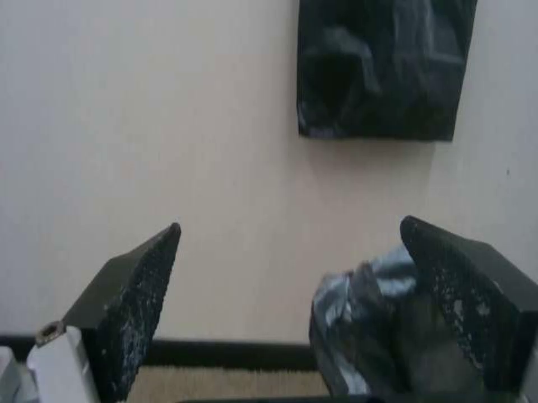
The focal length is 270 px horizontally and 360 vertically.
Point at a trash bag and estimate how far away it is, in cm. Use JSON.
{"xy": [381, 63], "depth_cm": 42.9}
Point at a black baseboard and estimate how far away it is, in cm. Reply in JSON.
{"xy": [210, 354], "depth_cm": 61.4}
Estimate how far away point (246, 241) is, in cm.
56.6
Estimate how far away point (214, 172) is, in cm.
50.6
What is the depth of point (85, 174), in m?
0.485
